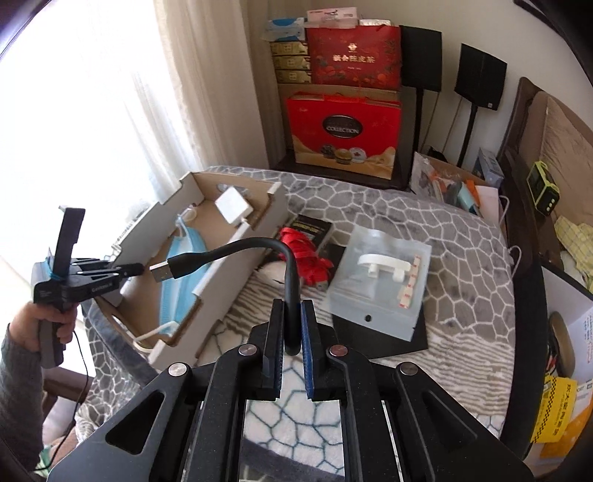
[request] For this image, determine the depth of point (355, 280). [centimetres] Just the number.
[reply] 24.3
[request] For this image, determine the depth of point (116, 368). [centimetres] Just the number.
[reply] 20.3
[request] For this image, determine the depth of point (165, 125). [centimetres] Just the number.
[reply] 39.3
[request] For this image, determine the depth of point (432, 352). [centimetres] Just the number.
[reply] 18.6
